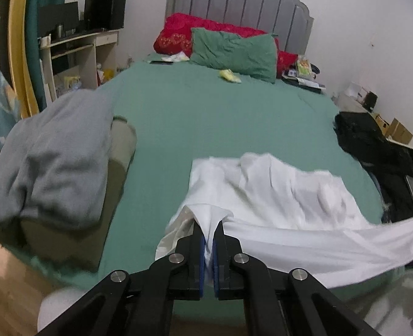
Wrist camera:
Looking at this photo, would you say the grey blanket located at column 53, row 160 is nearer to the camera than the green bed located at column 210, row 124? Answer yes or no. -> yes
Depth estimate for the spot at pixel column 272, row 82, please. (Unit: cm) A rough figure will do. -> 110cm.
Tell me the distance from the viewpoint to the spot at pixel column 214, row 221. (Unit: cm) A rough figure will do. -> Close to 11cm.
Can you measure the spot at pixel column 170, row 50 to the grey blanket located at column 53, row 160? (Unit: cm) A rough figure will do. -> I'd say 140cm.
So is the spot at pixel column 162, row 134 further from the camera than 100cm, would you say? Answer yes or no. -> no
